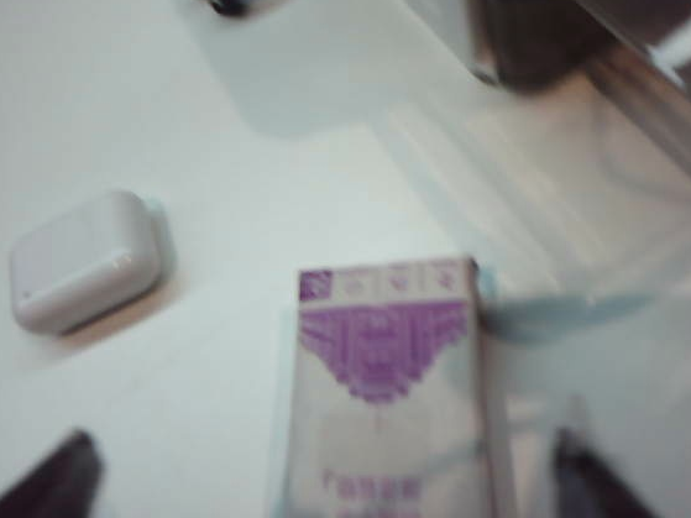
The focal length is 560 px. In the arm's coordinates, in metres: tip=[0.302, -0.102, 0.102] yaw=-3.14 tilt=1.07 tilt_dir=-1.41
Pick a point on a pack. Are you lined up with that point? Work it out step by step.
Pack: pixel (392, 408)
Going straight down, the gripper lands at: (391, 482)
Gap right in the image ≈ 0.000 m
Gap up in the image ≈ 0.017 m
Image right, in the arm's axes = (cos(yaw), sin(yaw)) = (cos(-3.14), sin(-3.14)) = (-1.000, -0.002)
Image up, in the arm's axes = (-sin(yaw), cos(yaw)) = (0.002, -1.000)
Move = gap right · image right + gap up · image up = 0.000 · (-1.000, -0.002) + 0.017 · (0.002, -1.000) = (0.000, -0.017) m
New position = tip + move = (0.302, -0.102) + (0.000, -0.017) = (0.302, -0.119) m
Distance to move = √(0.000² + (-0.017)²) = 0.017 m
Lined up (within 0.02 m)? 0.017 < 0.02, so yes
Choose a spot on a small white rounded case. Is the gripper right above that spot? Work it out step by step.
Small white rounded case: pixel (88, 260)
Going straight down, the gripper lands at: (391, 482)
Gap right in the image ≈ -0.112 m
Gap up in the image ≈ 0.073 m
Image right, in the arm's axes = (cos(yaw), sin(yaw)) = (cos(-3.14), sin(-3.14)) = (-1.000, -0.002)
Image up, in the arm's axes = (-sin(yaw), cos(yaw)) = (0.002, -1.000)
Move = gap right · image right + gap up · image up = -0.112 · (-1.000, -0.002) + 0.073 · (0.002, -1.000) = (0.112, -0.073) m
New position = tip + move = (0.302, -0.102) + (0.112, -0.073) = (0.414, -0.175) m
Distance to move = √(0.112² + (-0.073)²) = 0.134 m
Lined up (within 0.02 m)? 0.134 ≥ 0.02, so no
